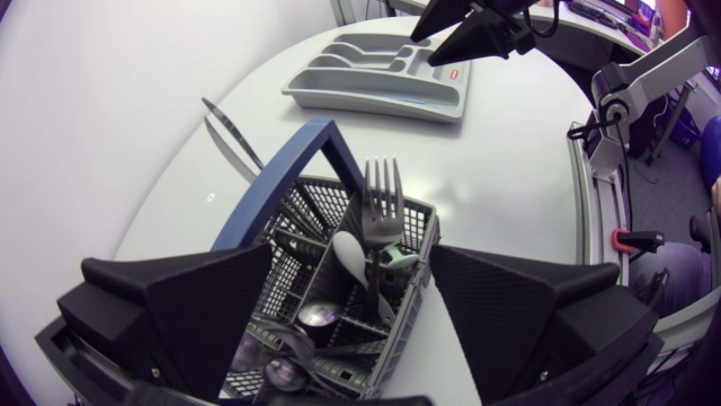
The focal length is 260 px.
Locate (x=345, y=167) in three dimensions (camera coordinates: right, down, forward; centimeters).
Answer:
(-0.3, -1.2, 18.9)

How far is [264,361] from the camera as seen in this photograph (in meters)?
0.15

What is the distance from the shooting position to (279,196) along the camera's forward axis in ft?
0.41

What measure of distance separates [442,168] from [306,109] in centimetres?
31.3

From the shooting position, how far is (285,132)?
1.642 feet

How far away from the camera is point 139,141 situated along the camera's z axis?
0.49m

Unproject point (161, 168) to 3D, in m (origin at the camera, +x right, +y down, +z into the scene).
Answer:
(-0.527, -0.043, 0.574)

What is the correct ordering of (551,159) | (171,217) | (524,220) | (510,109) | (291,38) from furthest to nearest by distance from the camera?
(291,38), (171,217), (510,109), (551,159), (524,220)

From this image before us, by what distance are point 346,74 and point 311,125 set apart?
1.280ft

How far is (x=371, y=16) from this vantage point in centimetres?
130.4

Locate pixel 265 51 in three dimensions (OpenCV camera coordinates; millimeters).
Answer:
(-312, -489, 816)

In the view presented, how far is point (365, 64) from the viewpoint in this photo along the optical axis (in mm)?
580

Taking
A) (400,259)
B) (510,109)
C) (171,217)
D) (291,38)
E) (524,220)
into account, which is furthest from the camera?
(291,38)

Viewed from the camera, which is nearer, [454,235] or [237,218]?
[237,218]

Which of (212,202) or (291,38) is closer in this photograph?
(212,202)

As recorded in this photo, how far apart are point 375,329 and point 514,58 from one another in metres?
0.67

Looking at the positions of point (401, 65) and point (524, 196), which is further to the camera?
point (401, 65)

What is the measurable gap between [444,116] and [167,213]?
0.59 m

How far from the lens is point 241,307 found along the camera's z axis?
0.07 metres

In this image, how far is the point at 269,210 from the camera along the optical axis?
12.0 cm

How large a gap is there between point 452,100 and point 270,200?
409mm

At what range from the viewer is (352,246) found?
0.641ft

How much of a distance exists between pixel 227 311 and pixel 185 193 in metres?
0.53
